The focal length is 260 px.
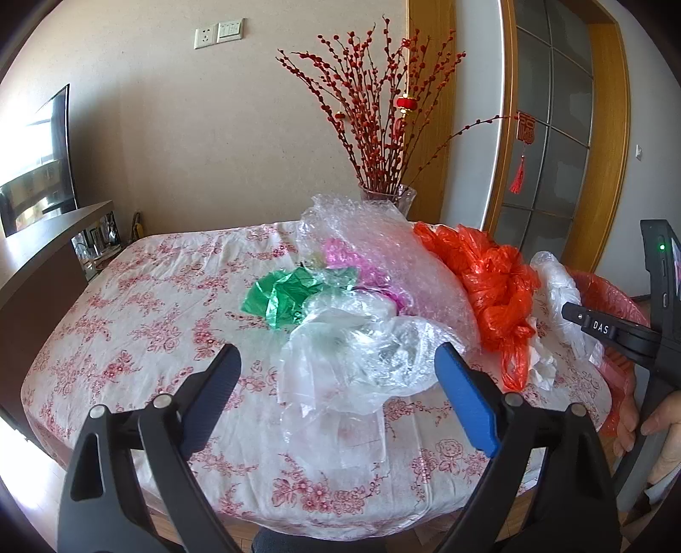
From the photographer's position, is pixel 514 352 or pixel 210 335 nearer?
pixel 514 352

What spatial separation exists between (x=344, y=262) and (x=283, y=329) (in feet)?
0.290

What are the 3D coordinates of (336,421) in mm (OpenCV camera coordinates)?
(-2, 102, 167)

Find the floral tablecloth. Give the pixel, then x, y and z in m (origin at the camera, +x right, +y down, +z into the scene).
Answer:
[141, 306], at (-0.241, 0.035, 0.252)

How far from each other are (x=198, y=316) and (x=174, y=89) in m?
0.855

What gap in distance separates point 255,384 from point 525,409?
18.4 cm

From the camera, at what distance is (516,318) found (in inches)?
7.45

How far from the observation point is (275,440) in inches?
5.92

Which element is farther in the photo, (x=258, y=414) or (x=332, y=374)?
(x=332, y=374)

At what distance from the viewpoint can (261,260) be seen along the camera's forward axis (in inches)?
13.56

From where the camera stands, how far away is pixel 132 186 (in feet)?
2.462

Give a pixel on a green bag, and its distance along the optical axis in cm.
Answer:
(285,298), 22.5 cm

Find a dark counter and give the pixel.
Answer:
(38, 264)

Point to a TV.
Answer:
(34,170)

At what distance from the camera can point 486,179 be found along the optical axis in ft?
2.611

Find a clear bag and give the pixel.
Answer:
[353, 357]

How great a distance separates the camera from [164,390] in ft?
0.553

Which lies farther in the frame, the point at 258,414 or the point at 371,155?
the point at 371,155

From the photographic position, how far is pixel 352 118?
1.640 feet

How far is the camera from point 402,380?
0.159 meters

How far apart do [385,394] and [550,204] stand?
164.6cm

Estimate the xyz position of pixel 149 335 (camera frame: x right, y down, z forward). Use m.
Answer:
(-0.196, 0.060, 0.215)
